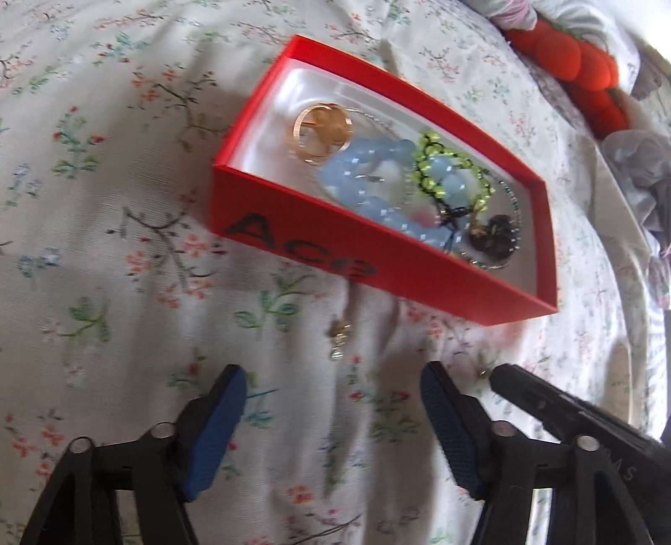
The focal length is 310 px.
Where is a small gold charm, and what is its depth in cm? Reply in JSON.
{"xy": [339, 332], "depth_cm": 15.3}
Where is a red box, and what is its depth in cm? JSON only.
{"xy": [259, 212], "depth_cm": 11.1}
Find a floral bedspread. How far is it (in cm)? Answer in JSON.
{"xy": [126, 307], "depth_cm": 10.9}
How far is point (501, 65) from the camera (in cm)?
30.7
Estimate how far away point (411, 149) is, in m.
0.139
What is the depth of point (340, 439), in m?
0.137
